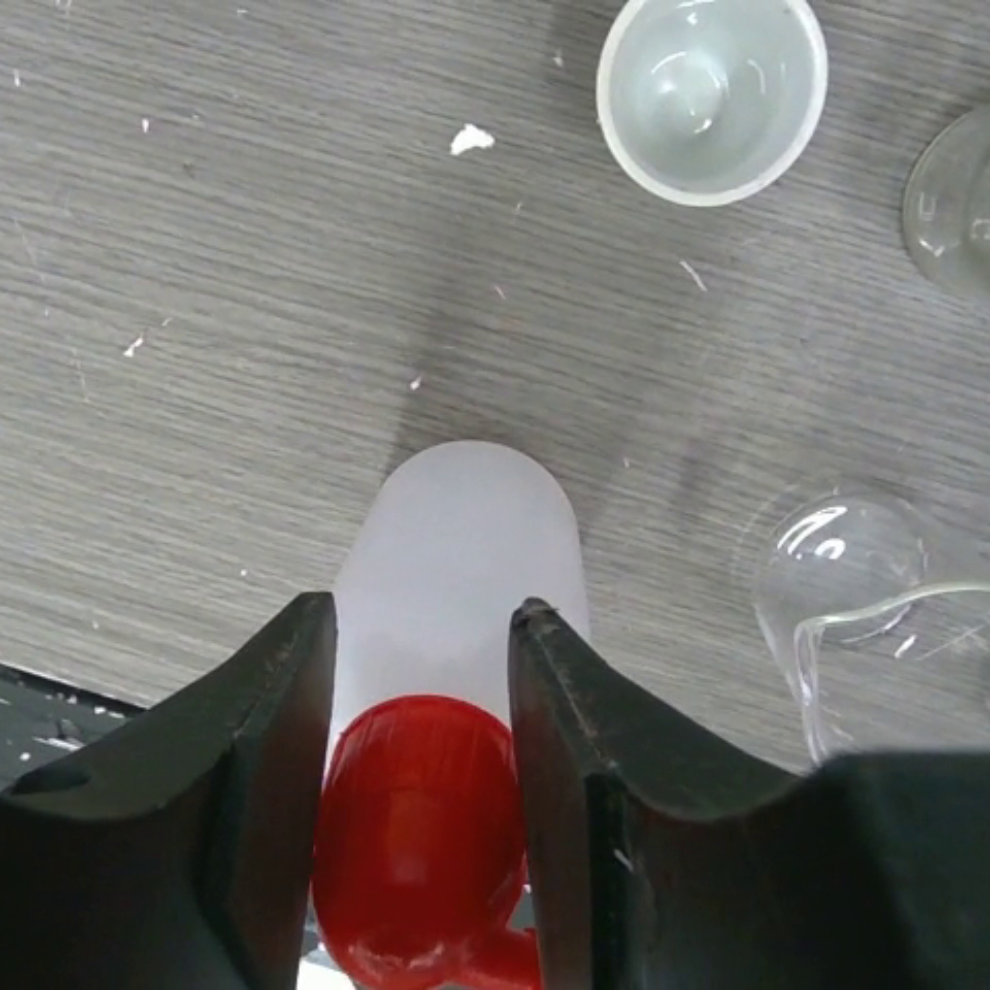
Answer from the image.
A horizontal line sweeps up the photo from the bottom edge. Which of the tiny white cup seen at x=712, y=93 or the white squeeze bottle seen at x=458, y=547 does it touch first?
the white squeeze bottle

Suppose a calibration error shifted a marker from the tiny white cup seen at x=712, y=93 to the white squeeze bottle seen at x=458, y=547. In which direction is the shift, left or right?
left

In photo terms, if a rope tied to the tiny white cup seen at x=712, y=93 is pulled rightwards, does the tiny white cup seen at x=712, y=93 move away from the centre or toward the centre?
away from the centre

